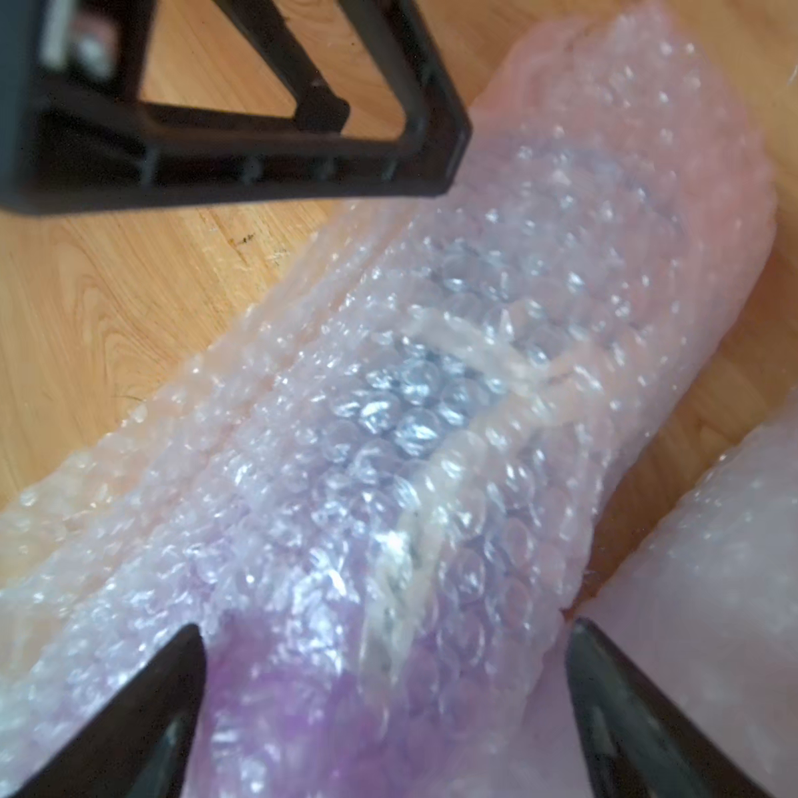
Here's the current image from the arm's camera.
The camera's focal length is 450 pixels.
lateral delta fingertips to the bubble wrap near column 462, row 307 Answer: 18 mm right
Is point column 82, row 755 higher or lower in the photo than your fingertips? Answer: lower
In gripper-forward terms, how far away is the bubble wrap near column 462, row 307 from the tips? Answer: 53 mm
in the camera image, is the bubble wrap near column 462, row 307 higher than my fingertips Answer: yes
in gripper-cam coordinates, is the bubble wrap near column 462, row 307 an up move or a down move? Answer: up
